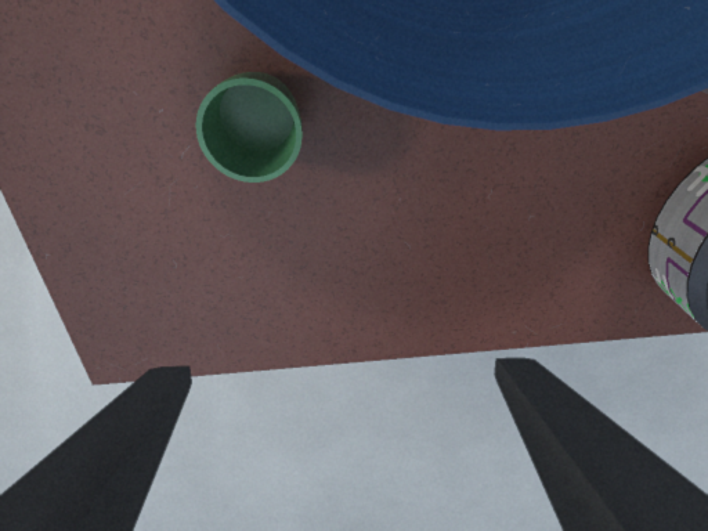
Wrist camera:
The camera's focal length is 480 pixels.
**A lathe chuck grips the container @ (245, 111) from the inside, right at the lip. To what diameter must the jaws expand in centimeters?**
2.9 cm

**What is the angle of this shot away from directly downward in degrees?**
32°

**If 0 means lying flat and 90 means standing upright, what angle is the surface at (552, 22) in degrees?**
67°

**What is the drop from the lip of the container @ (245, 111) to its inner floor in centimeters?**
2.2 cm

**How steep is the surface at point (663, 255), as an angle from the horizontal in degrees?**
90°

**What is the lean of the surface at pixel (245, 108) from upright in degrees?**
90°

